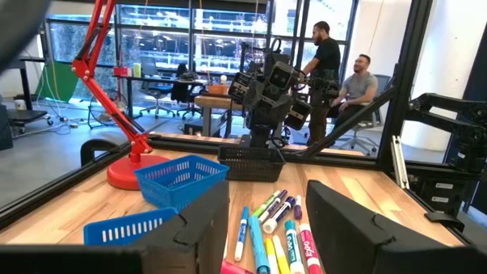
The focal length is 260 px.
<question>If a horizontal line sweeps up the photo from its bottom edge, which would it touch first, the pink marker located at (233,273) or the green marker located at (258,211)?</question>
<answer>the pink marker</answer>
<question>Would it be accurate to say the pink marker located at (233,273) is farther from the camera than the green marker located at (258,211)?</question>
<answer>no</answer>
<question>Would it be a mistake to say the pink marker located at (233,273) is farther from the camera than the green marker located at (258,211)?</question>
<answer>yes</answer>
